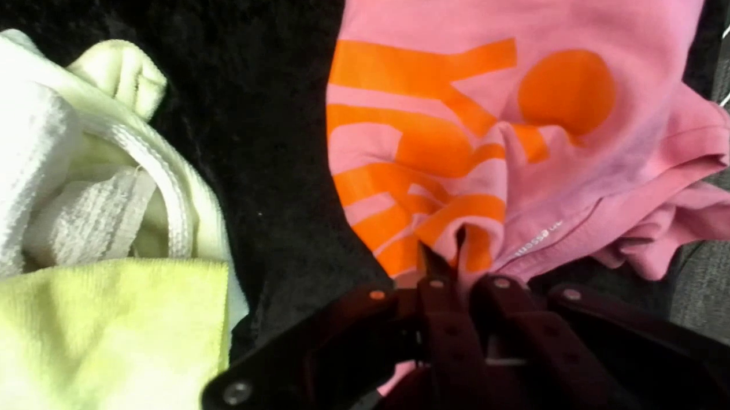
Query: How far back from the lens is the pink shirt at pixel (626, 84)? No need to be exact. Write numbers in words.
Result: six inches
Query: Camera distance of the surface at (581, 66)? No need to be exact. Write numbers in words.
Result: six inches
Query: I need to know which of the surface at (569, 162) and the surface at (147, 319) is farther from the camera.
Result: the surface at (147, 319)
